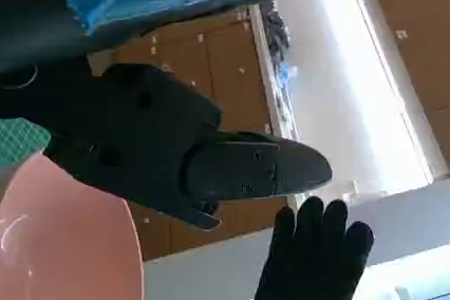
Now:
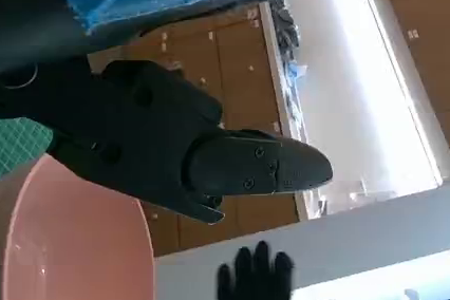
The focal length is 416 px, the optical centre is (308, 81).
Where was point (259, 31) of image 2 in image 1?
[249, 33]
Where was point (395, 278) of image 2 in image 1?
[387, 275]
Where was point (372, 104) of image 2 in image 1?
[362, 104]
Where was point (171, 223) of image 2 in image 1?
[163, 227]
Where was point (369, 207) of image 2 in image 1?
[359, 206]
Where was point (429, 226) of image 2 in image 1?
[419, 224]
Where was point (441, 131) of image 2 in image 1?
[430, 130]
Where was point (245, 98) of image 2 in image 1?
[236, 100]
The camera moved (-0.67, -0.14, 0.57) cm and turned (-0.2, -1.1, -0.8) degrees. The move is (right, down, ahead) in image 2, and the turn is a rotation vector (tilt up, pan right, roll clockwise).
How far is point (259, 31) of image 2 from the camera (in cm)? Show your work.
In image 1: (249, 33)
Lens distortion: small
Corrected for the turn = (249, 33) rotated by (0.2, 1.1, 0.8) degrees = (258, 31)
Disparity in x = 258 - 259 = -1 px, too small to triangulate
Depth: about 212.9 cm
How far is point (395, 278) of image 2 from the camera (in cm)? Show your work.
In image 1: (387, 275)
Lens distortion: small
Corrected for the turn = (387, 275) rotated by (0.2, 1.1, 0.8) degrees = (392, 275)
Disparity in x = 392 - 395 = -3 px, too small to triangulate
Depth: about 99.6 cm
